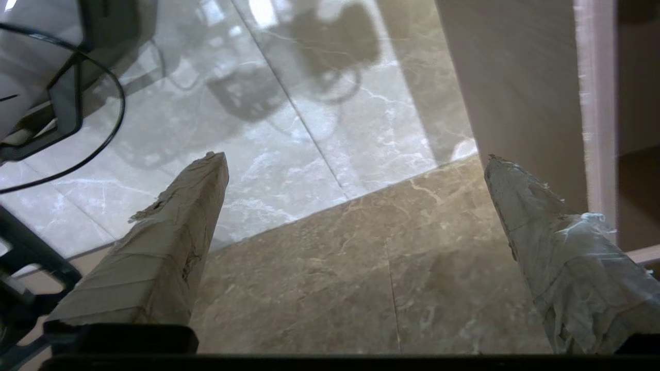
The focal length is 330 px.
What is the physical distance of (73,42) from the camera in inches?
13.29

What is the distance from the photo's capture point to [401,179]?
661 mm

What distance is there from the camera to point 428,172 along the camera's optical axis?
0.643 meters

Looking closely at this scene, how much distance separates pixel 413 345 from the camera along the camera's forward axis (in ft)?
1.311

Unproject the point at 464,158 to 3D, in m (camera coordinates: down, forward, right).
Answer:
(-0.055, 0.633, 0.254)

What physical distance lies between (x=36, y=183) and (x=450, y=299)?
75.6 cm

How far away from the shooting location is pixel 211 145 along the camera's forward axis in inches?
24.12

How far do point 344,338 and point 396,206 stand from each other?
9.98 inches

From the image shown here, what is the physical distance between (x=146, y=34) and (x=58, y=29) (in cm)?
20.7

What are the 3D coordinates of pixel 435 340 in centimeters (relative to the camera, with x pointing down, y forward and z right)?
(18.1, 39.2, 12.4)

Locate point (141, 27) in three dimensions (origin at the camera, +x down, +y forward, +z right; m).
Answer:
(-0.244, 0.502, -0.288)

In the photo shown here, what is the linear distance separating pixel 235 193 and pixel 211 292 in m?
0.202

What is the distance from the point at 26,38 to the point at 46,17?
1.20 inches

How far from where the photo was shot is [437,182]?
0.615 metres

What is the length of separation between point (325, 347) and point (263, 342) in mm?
111

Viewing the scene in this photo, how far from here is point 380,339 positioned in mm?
425

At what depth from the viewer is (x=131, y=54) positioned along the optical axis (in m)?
0.530

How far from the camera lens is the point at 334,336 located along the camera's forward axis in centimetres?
46.2
